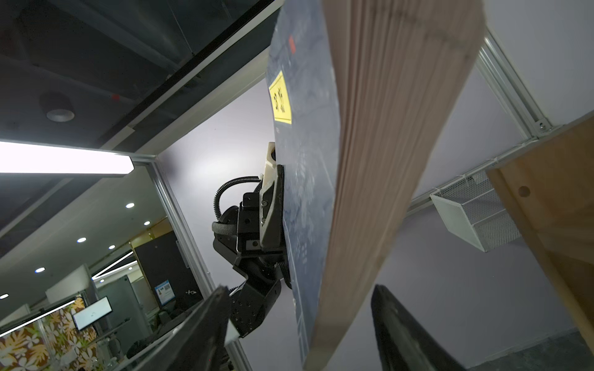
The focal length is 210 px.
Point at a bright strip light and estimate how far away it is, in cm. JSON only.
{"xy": [104, 164], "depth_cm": 57.3}
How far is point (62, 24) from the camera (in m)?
1.428
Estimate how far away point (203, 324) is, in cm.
7.9
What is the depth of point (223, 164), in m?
0.702
